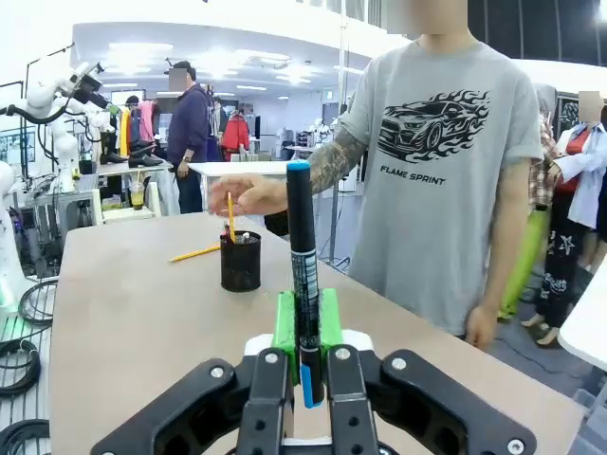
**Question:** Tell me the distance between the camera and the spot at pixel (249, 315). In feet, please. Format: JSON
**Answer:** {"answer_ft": 1.9}

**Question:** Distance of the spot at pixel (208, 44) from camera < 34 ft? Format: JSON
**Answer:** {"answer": true}

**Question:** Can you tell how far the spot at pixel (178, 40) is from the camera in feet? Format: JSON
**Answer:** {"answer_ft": 14.1}

